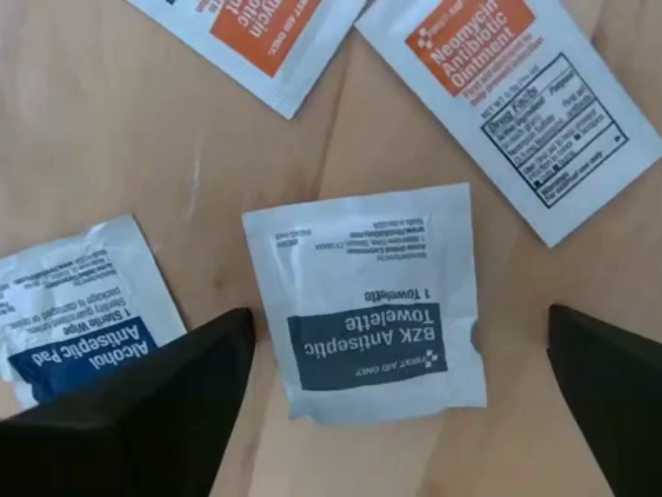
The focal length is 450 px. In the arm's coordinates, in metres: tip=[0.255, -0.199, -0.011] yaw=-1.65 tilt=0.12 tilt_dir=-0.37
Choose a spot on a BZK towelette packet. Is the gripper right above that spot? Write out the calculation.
BZK towelette packet: pixel (367, 304)
Spot straight below the gripper: (404, 330)
Error right in the image ≈ -0.009 m
Error up in the image ≈ 0.008 m
Image right, in the arm's axes = (cos(yaw), sin(yaw)) = (cos(-1.65), sin(-1.65)) = (-0.079, -0.997)
Image up, in the arm's axes = (-sin(yaw), cos(yaw)) = (0.997, -0.079)
Move = error right × image right + error up × image up = -0.009 × (-0.079, -0.997) + 0.008 × (0.997, -0.079) = (0.009, 0.008) m
Goal = tip + move = (0.255, -0.199) + (0.009, 0.008) = (0.264, -0.191) m
Distance to move = √(0.009² + 0.008²) = 0.012 m
Lined up (within 0.02 m)? 0.012 < 0.02, so yes
